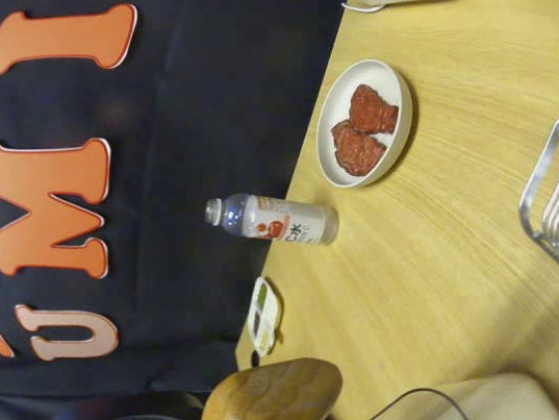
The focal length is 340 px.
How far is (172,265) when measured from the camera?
77.3cm

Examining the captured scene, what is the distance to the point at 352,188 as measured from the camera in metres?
0.48

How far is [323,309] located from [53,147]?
609mm

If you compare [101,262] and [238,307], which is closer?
[101,262]

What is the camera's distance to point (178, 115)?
0.61m

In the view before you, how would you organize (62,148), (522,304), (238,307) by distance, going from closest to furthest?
(522,304) → (62,148) → (238,307)

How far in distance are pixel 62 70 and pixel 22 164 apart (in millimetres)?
234

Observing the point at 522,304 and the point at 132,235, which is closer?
the point at 522,304

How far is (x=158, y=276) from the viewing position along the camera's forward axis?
0.77m

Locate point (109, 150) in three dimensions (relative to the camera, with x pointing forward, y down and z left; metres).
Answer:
(0.597, -0.148, 0.326)

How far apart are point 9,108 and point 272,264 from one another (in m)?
0.69

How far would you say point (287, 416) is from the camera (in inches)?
3.04

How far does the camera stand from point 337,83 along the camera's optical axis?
1.574 feet

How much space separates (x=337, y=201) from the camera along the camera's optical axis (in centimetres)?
51.3

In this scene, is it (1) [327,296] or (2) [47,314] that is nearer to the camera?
(1) [327,296]

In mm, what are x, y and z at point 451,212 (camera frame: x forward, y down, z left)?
(297, -6, -167)

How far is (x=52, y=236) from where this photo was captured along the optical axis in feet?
2.05

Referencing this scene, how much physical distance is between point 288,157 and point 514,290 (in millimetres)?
569

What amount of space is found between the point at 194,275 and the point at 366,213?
53.0cm

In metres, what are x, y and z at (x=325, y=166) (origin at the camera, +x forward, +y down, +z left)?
(0.508, -0.077, -0.070)

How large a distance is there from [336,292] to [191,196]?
0.40 m

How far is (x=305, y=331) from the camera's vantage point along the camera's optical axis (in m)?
0.53

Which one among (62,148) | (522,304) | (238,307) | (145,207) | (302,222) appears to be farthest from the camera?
(238,307)
